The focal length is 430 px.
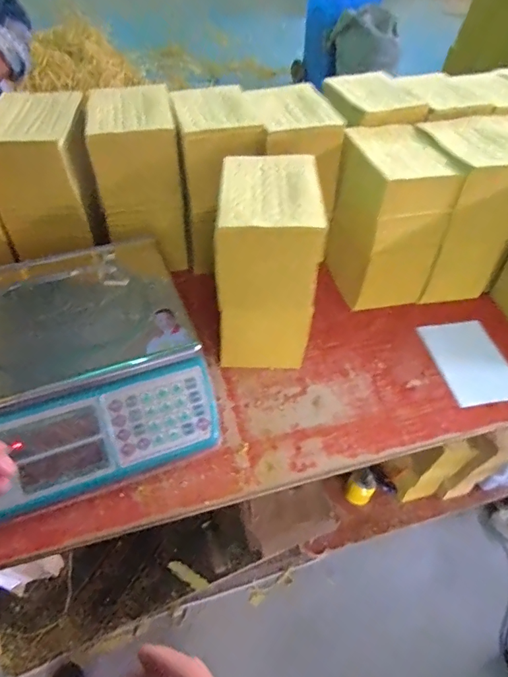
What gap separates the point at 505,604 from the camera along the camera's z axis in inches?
47.11

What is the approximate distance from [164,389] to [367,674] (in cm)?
110.4

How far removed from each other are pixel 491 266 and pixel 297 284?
1.252 ft

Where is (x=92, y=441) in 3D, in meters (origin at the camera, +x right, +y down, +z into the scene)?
(-0.182, 0.115, 0.479)

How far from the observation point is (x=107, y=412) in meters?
0.486

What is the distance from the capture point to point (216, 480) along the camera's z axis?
51.1cm

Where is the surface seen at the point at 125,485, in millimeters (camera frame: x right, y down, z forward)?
(-149, 170, 493)

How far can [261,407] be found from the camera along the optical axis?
0.577 meters

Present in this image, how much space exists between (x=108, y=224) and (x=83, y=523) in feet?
1.376

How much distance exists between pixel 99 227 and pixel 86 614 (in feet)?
2.497

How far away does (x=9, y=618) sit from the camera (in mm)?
832

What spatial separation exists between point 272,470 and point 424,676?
38.13 inches

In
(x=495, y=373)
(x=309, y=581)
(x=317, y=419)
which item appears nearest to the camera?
(x=317, y=419)

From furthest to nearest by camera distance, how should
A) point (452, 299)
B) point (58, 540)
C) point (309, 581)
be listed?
point (309, 581) → point (452, 299) → point (58, 540)

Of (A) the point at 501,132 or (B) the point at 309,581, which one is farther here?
(B) the point at 309,581

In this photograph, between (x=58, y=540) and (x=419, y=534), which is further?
(x=419, y=534)

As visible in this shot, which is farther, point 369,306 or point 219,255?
point 369,306

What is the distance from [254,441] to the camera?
544 millimetres

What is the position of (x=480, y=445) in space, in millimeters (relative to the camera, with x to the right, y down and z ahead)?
(468, 220, 878)

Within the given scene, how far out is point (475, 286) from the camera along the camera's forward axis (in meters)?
0.716

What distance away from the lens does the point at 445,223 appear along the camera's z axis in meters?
0.625

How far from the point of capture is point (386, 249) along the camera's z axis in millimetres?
632

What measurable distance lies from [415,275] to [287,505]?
1.755 feet
